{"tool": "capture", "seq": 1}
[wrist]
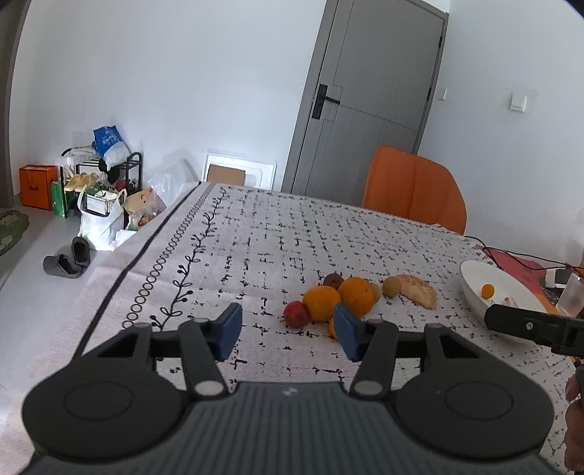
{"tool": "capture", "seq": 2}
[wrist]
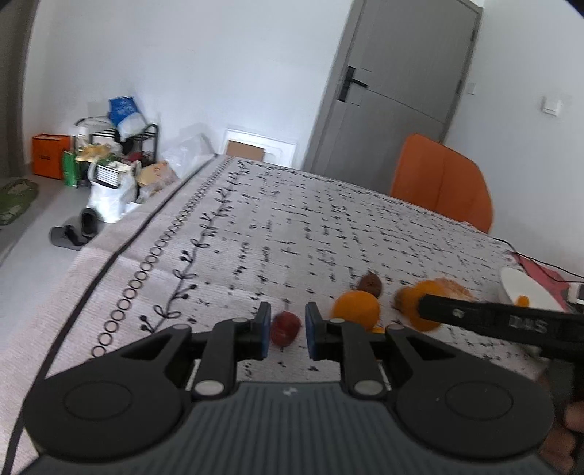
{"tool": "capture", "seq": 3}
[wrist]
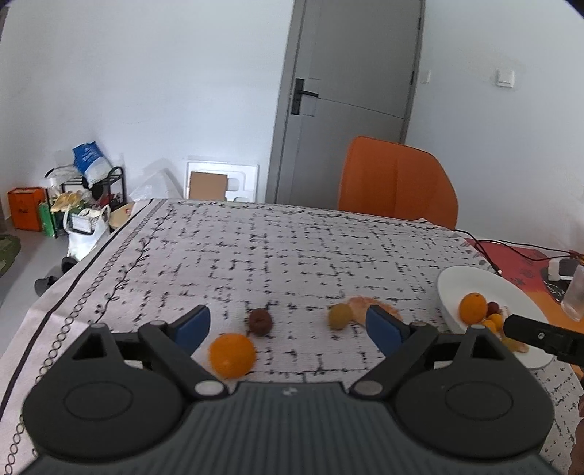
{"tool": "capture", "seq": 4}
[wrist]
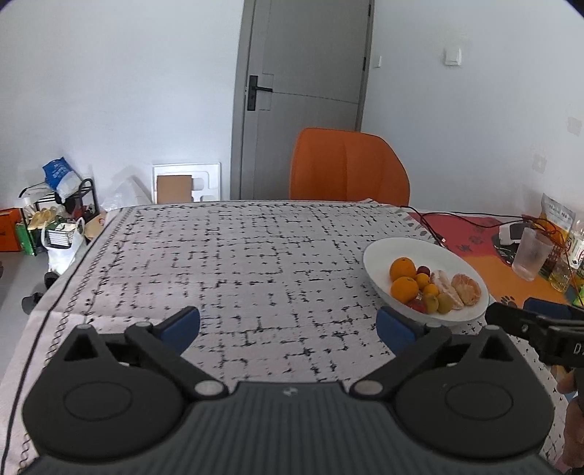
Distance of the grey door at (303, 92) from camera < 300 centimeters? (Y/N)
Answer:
Y.
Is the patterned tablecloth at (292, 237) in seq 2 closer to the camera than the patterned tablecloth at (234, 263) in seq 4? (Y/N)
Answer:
Y.
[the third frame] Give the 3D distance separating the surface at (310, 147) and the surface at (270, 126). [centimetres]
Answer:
28.3 centimeters.
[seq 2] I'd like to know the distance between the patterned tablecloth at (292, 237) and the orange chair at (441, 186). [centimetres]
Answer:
75.5 centimeters.
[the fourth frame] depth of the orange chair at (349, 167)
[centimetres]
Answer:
93.0 centimeters.
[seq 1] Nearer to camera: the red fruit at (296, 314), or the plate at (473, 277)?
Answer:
The red fruit.
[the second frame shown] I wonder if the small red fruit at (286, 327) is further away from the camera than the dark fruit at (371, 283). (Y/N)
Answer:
N.
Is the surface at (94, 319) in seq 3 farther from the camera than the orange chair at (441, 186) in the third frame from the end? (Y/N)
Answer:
N.
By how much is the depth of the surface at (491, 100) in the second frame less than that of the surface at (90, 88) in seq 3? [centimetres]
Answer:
16.8 centimeters.
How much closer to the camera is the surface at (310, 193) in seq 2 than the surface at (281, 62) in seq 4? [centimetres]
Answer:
101.4 centimeters.
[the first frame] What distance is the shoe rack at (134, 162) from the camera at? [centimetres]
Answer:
155.1 centimeters.
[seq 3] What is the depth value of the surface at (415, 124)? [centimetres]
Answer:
153.6 centimeters.
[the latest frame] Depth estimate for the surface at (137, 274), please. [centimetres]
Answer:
34.3 centimeters.
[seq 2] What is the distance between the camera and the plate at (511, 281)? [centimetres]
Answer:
32.3 centimeters.
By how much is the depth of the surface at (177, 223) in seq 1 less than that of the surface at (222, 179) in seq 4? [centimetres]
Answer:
139.9 centimeters.
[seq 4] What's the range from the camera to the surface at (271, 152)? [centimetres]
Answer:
174.2 centimeters.
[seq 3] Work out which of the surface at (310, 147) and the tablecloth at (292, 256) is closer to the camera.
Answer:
The tablecloth at (292, 256).
